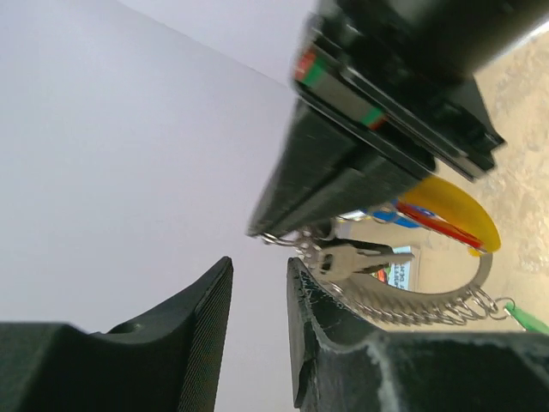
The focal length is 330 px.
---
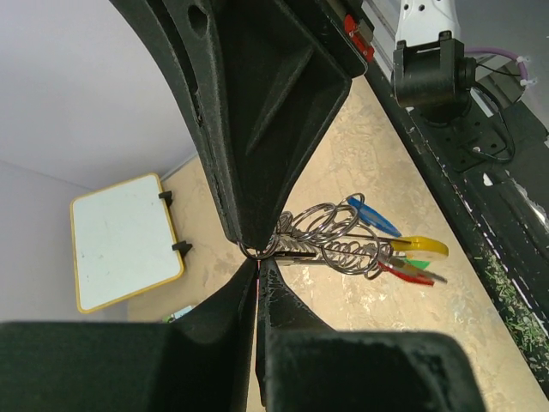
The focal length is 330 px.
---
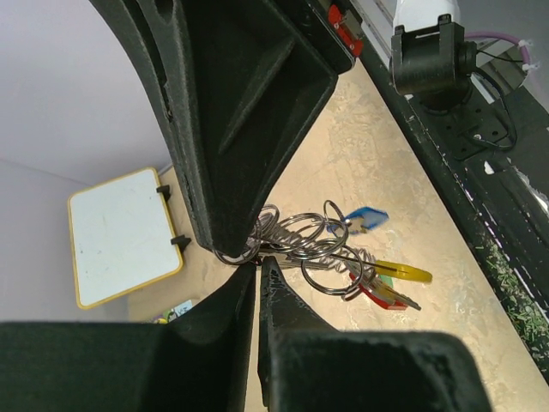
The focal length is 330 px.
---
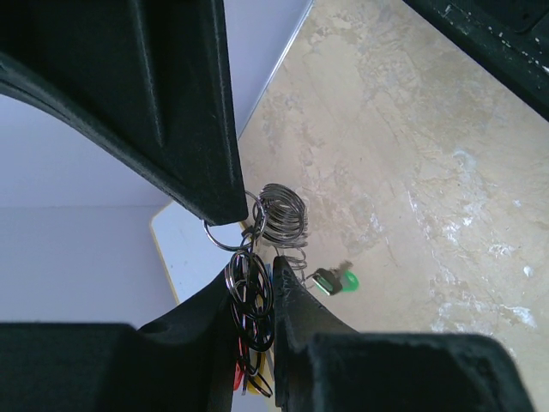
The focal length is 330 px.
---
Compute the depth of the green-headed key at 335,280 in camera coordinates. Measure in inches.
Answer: 21.8 in
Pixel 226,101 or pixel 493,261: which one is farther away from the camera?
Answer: pixel 493,261
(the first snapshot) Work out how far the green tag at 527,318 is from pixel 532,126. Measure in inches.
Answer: 11.0 in
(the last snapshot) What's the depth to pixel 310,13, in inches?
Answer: 23.1 in
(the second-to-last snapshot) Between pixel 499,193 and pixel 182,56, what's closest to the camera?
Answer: pixel 182,56
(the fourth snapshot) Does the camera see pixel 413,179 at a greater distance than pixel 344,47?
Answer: nope
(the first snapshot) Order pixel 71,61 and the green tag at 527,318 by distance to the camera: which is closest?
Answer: the green tag at 527,318
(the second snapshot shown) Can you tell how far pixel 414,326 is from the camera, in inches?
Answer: 17.4 in
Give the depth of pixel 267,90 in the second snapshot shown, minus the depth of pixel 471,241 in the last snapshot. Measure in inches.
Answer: -10.5 in
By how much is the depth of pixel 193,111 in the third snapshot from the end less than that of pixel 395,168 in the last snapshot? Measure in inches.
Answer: 13.5 in
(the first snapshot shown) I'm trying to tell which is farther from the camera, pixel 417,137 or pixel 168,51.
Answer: pixel 168,51
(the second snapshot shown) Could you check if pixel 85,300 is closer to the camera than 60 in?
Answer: yep
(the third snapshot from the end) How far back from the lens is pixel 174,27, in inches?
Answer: 4.5 in
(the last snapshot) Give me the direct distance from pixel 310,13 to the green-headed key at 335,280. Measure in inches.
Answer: 18.4 in
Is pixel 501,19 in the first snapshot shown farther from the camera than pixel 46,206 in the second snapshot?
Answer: nope
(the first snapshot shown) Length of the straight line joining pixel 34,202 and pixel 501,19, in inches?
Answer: 27.2 in
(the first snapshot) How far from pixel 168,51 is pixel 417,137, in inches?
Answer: 30.8 in
